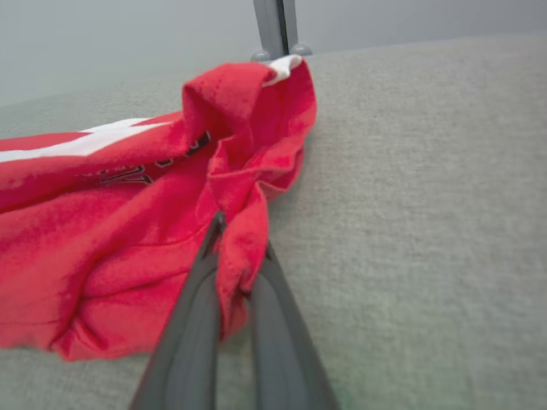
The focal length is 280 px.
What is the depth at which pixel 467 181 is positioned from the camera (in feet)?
0.413

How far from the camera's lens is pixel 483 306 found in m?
0.095

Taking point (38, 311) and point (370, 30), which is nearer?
point (38, 311)

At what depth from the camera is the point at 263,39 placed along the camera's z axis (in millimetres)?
486

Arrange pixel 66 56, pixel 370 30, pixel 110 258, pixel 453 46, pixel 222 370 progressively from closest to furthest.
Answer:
pixel 222 370, pixel 110 258, pixel 453 46, pixel 370 30, pixel 66 56

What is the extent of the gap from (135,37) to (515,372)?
64.3 cm

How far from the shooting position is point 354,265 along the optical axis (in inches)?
4.22

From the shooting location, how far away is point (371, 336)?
9.3 cm

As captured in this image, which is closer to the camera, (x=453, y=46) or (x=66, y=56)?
(x=453, y=46)

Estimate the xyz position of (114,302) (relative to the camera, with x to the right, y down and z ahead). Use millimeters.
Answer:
(-64, 39, 106)

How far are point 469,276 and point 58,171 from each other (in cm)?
17.9

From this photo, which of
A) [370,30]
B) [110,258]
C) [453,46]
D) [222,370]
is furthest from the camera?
[370,30]

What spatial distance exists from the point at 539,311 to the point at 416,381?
4.5 centimetres

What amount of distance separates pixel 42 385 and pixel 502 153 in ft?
0.689

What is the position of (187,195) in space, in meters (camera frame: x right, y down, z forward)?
(-0.039, -0.005, 0.124)

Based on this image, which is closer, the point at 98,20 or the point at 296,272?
the point at 296,272

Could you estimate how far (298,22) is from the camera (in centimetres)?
45.8

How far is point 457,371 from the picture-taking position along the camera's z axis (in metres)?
0.085

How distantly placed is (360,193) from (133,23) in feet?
1.847

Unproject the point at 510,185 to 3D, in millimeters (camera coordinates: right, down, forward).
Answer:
(95, -8, 122)

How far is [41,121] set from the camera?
228mm

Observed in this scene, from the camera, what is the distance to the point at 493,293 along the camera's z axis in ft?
0.318

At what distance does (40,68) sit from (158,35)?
13.06 inches
